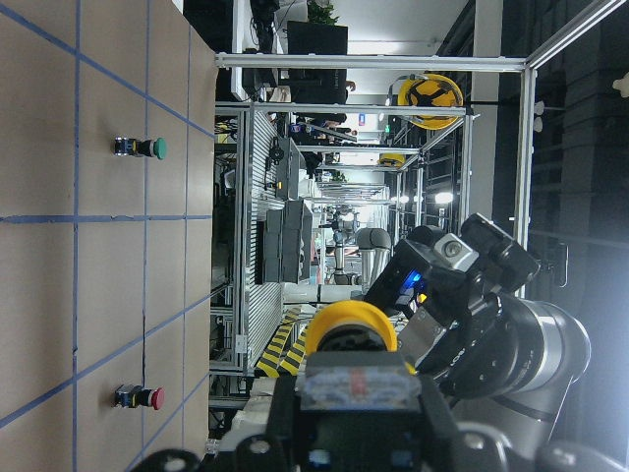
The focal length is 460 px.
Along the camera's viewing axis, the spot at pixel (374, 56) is 1.415 m out.
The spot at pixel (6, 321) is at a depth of 0.535 m.
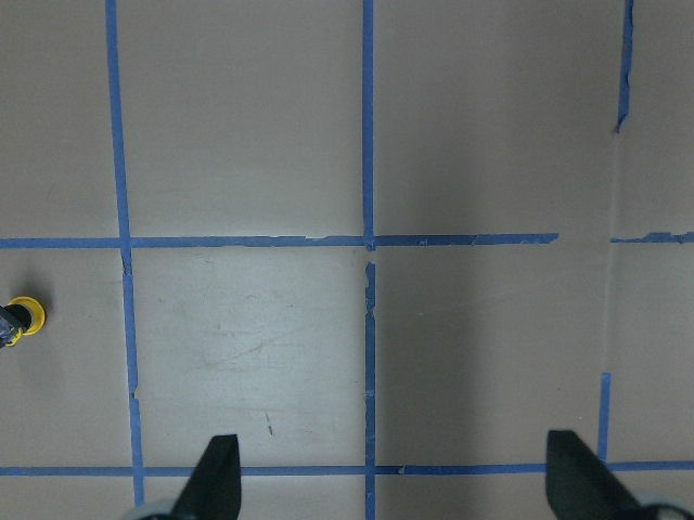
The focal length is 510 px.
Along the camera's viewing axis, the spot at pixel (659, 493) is 0.539 m out.
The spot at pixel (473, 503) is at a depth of 0.536 m.
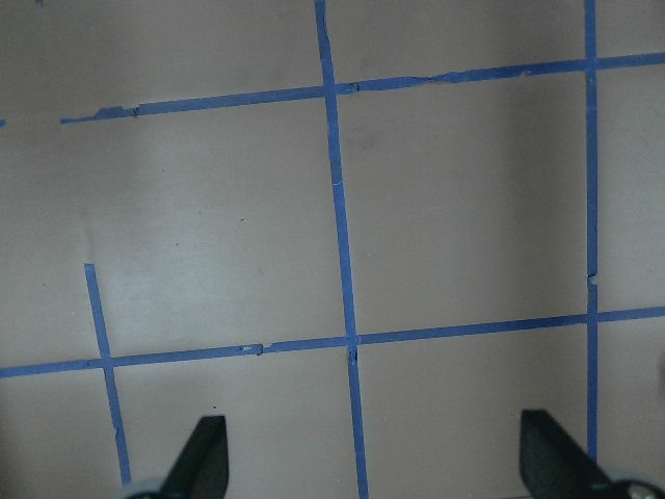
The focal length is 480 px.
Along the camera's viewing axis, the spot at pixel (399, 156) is 0.454 m out.
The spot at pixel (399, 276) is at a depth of 0.476 m.
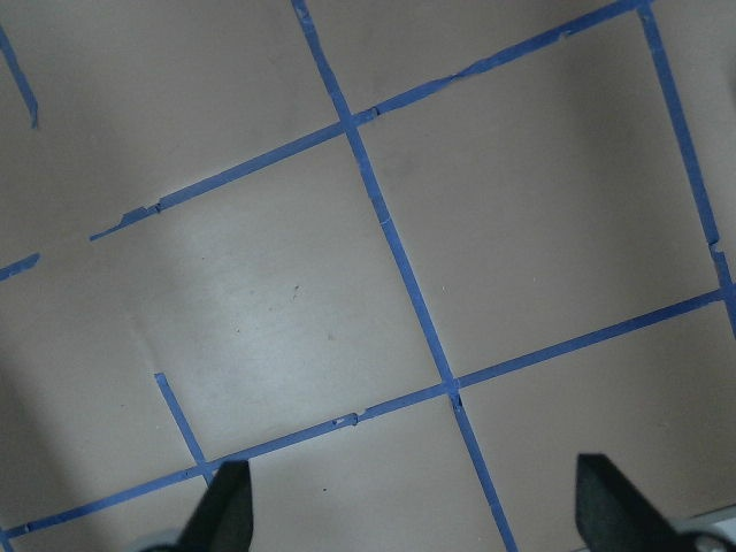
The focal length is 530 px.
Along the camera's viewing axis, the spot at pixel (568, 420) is 0.478 m out.
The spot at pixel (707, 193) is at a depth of 0.427 m.
